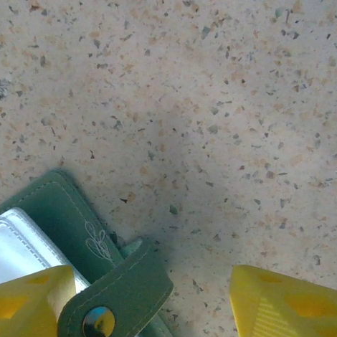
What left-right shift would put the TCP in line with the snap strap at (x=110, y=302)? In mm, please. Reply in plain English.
12 mm to the left.
